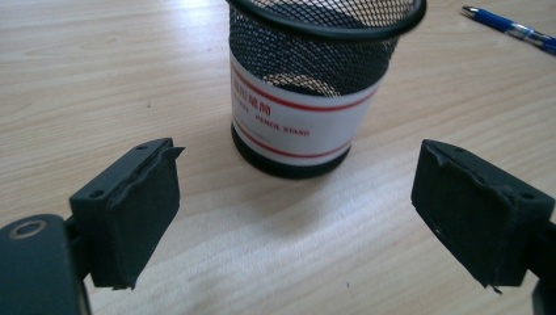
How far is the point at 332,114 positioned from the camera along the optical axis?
136 mm

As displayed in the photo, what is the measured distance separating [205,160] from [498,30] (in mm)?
356

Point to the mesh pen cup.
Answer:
(324, 84)

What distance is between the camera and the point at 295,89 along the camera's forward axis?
0.126 m

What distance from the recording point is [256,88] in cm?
13.3

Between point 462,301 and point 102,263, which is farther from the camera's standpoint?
point 462,301

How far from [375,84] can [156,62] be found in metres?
0.183

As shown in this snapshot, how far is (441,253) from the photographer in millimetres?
158

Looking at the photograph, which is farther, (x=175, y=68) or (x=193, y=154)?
(x=175, y=68)

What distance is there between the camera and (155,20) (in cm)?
26.9

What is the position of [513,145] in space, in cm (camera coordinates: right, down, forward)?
(17.7, -1.0, 21.3)

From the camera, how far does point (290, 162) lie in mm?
165

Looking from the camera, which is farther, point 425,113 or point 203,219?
point 425,113

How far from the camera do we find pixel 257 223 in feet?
0.522

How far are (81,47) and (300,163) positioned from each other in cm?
21.4

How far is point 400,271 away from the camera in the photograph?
0.151 metres

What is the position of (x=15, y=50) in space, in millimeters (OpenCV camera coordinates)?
(-211, -86, 227)

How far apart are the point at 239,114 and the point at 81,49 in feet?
0.566
